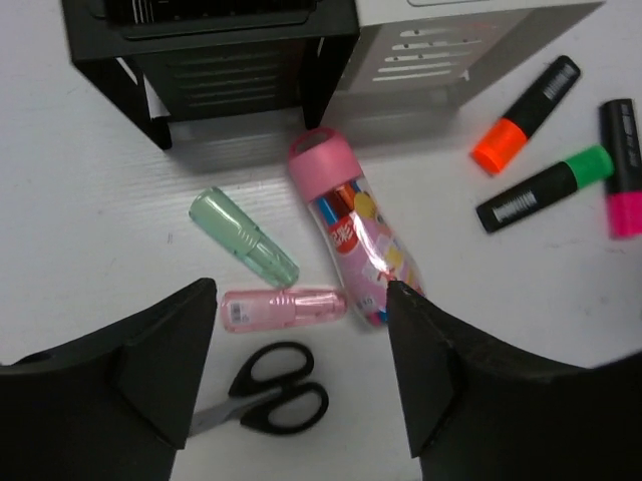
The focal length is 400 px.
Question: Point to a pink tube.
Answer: x=351, y=242

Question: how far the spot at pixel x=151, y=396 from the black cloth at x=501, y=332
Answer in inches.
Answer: I can't spot any black cloth.

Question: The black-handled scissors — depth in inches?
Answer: Looks like 10.6 inches.

